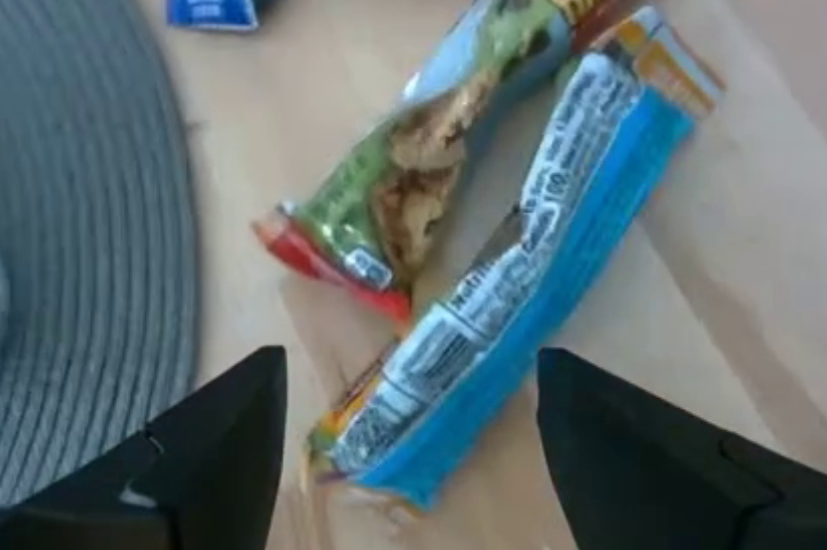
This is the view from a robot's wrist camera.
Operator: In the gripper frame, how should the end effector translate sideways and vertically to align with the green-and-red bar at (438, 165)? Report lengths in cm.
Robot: 0.9 centimeters to the right and 2.6 centimeters up.
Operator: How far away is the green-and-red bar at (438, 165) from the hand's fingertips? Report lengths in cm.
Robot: Approximately 5.2 centimeters.
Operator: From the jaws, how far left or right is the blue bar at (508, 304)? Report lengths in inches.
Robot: 0.9 inches to the right.
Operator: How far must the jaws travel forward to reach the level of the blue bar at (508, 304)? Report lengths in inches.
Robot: Approximately 1.1 inches.
